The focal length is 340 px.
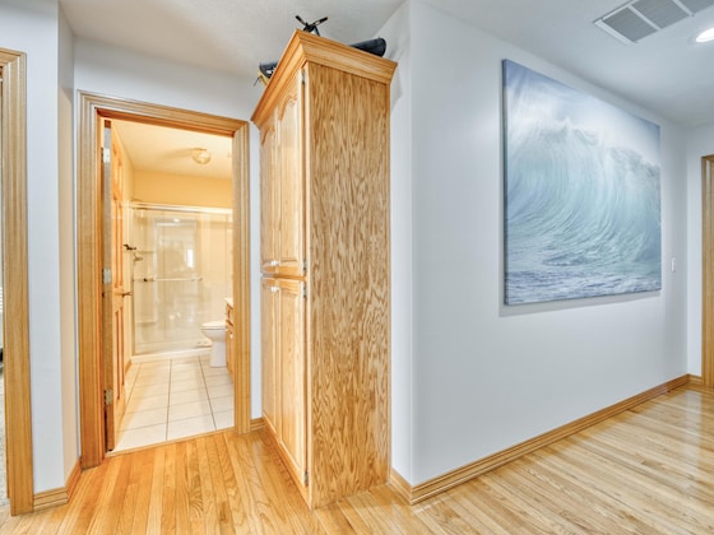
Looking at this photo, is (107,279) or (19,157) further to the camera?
(107,279)

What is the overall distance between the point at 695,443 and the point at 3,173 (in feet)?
13.3

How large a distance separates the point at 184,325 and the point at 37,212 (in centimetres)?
347

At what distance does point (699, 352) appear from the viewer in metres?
3.24

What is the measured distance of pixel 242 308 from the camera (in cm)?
230

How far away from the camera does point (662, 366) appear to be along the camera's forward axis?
299 cm

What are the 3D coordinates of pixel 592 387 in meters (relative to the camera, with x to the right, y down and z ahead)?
(1.62, 0.83, 2.40)

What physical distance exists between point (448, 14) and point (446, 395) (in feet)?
6.21

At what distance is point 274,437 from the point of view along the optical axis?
6.73 ft

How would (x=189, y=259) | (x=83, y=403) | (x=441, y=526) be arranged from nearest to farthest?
1. (x=441, y=526)
2. (x=83, y=403)
3. (x=189, y=259)

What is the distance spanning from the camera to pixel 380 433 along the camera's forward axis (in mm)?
1726

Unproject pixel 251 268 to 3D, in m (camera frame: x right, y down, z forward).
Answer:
(-0.72, 0.00, 2.31)

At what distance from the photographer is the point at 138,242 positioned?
171 inches

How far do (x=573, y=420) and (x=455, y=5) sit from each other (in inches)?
100

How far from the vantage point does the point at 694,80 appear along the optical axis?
7.87 ft

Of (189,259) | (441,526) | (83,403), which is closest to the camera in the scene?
(441,526)

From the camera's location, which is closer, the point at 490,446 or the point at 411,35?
the point at 411,35

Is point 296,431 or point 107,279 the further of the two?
point 107,279

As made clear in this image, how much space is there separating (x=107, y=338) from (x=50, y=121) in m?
1.19

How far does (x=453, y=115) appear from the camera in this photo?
1729 millimetres

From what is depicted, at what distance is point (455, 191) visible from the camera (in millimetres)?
1739

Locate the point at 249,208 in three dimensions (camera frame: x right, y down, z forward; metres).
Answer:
(-0.73, -0.40, 2.29)

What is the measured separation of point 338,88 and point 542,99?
129 centimetres
